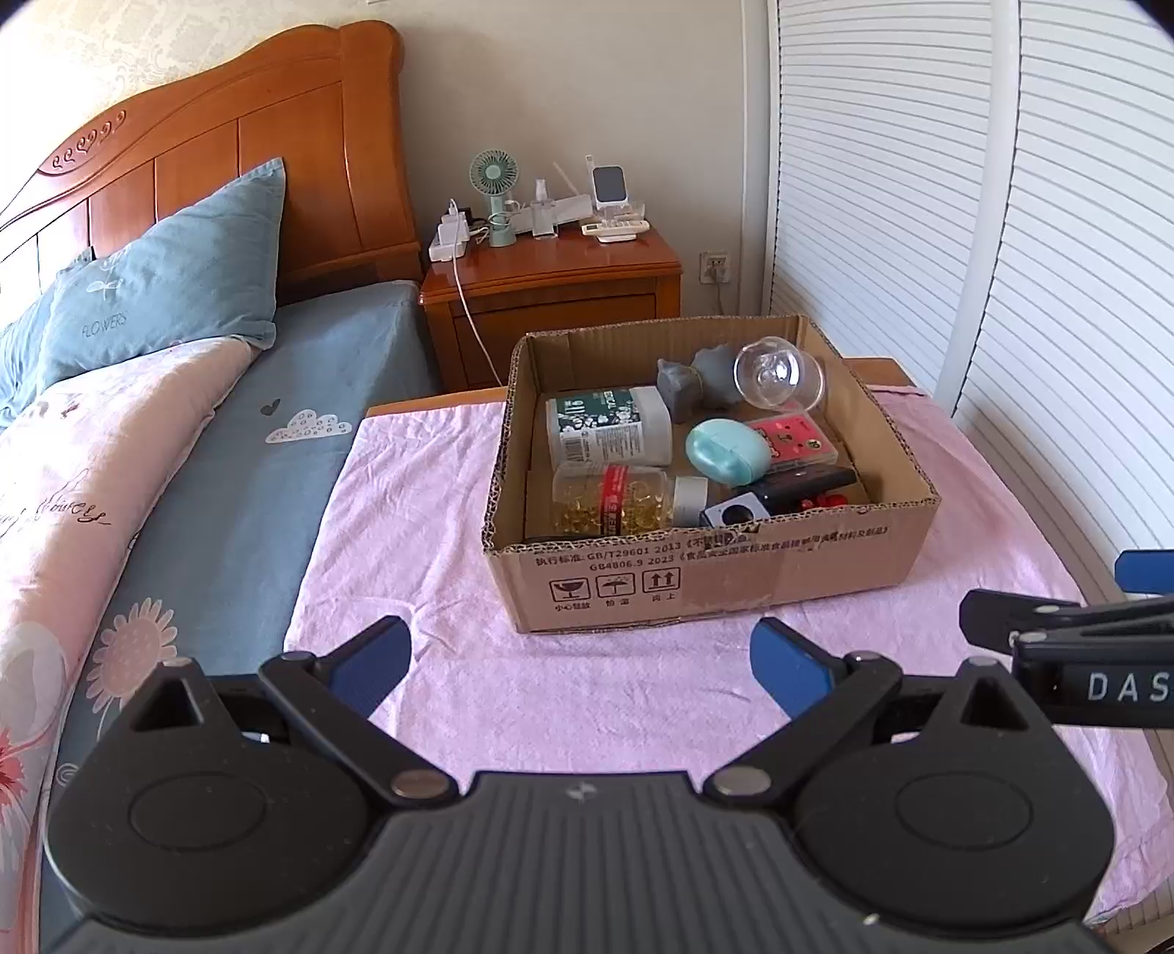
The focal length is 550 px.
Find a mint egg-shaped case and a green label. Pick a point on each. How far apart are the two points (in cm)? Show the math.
Mint egg-shaped case: pixel (727, 452), depth ≈ 33.7 cm
Green label: pixel (610, 430), depth ≈ 35.3 cm
Gap in the image plane ≈ 7.5 cm
Depth gap = 35.3 − 33.7 = 1.6 cm
Distance = √(gap in the image plane² + depth gap²) = √(7.5² + 1.6²) = 7.7 cm
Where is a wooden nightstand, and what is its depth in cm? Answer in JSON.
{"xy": [551, 294], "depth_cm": 92.2}
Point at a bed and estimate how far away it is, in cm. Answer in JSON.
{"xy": [184, 456], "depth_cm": 63.0}
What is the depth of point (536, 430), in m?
0.44
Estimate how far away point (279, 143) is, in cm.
83.1
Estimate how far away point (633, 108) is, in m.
1.02
